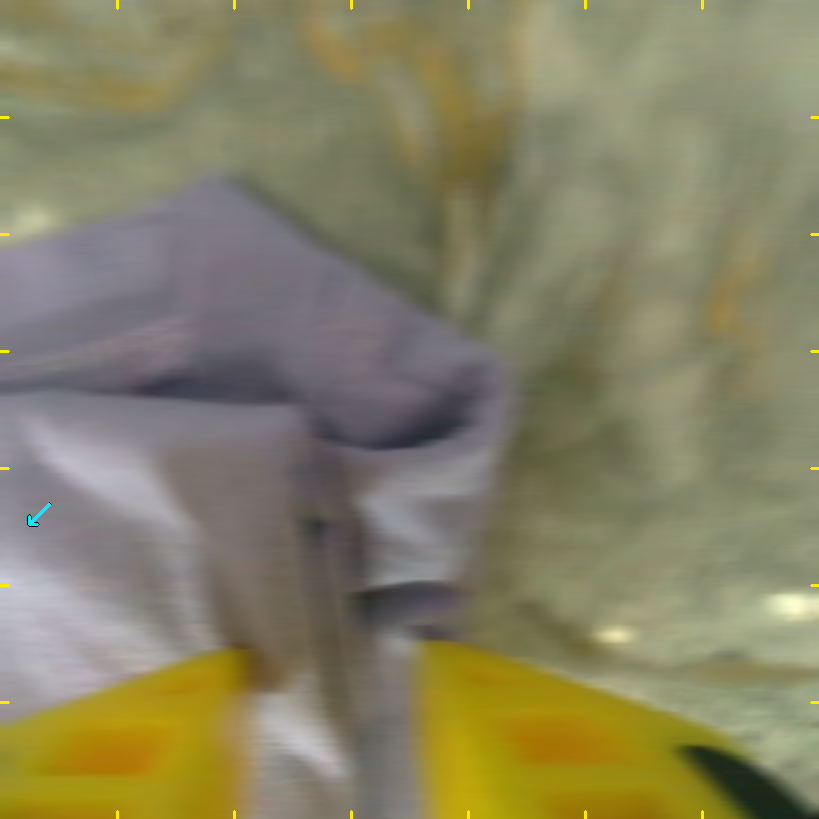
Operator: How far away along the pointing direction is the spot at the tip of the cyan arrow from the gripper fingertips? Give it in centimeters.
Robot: 0.9 cm ahead.
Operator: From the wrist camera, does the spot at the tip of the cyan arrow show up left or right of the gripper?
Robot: left
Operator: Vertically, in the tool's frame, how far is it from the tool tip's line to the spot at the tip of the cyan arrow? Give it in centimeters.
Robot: 1.9 cm up in the wrist view.
